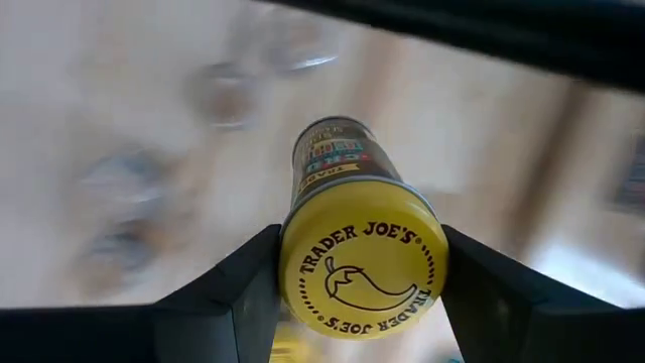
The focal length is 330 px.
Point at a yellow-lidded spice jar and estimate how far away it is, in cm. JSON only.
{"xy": [362, 255], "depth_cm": 8.7}
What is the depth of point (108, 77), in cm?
21.9
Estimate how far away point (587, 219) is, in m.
0.274
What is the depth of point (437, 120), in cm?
27.4
